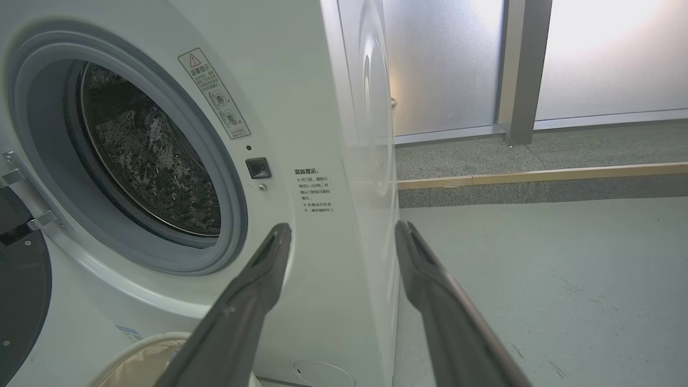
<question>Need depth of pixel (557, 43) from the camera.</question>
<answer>881mm</answer>
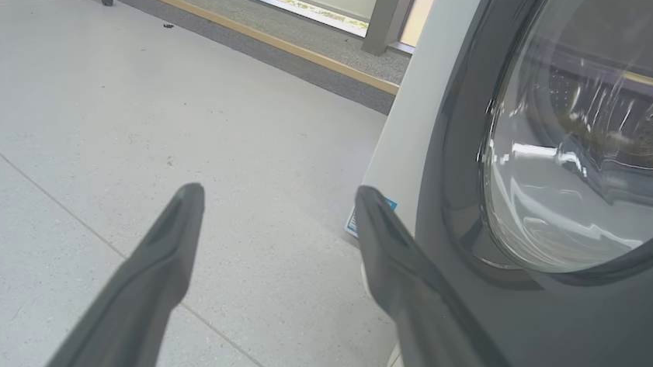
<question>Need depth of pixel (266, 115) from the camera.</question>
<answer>1126mm</answer>
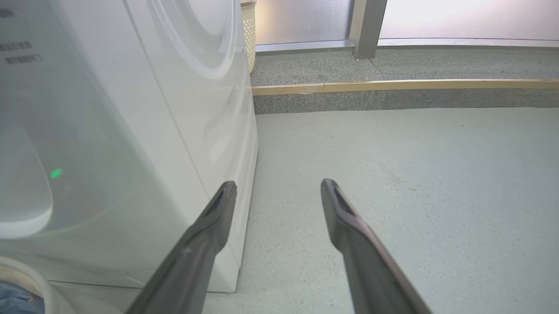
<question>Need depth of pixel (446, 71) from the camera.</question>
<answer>816mm</answer>
